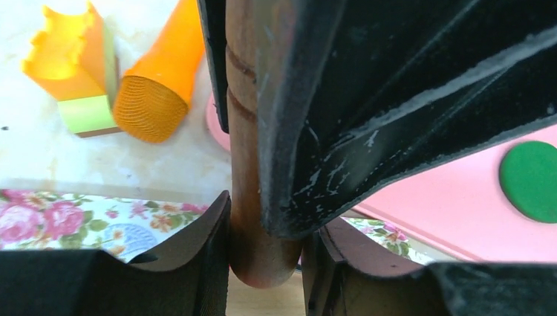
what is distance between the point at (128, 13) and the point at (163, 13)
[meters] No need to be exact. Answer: approximately 0.03 m
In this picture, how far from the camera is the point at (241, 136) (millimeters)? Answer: approximately 80 mm
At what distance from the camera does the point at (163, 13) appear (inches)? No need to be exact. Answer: approximately 11 in
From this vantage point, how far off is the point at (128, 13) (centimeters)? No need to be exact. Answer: approximately 27 cm
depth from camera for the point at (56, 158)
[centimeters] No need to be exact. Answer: approximately 23 cm
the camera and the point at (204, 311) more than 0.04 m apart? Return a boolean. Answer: true
